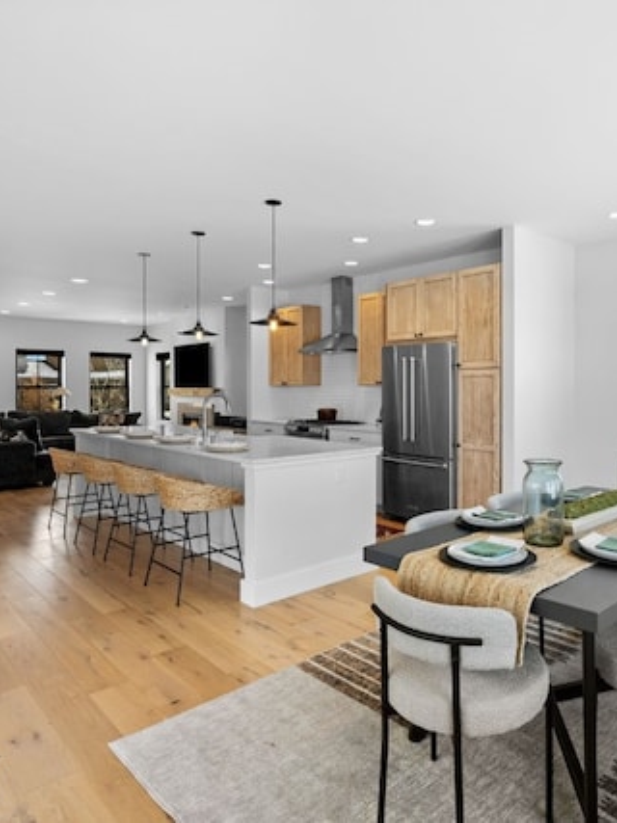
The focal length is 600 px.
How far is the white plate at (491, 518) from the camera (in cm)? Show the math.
Edge pixels: (457, 516), (525, 520)
Actual size ~ 28.2 cm
Size in the image = sqrt((525 - 457)**2 + (520 - 516)**2) = 68 px
Depth = focal length * actual size / size in the image = 600 * 28.2 / 68 = 248.8 cm
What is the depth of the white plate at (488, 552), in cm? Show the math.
Edge pixels: (445, 553), (530, 553)
Actual size ~ 28.8 cm
Size in the image = 530 - 445 = 85 px
Depth = focal length * actual size / size in the image = 600 * 28.8 / 85 = 203.3 cm
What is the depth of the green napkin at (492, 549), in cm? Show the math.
Edge pixels: (461, 548), (517, 548)
Actual size ~ 19.8 cm
Size in the image = 517 - 461 = 56 px
Depth = focal length * actual size / size in the image = 600 * 19.8 / 56 = 212.1 cm
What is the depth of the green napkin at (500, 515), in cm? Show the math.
Edge pixels: (472, 512), (522, 516)
Actual size ~ 21.7 cm
Size in the image = sqrt((522 - 472)**2 + (516 - 512)**2) = 50 px
Depth = focal length * actual size / size in the image = 600 * 21.7 / 50 = 260.4 cm
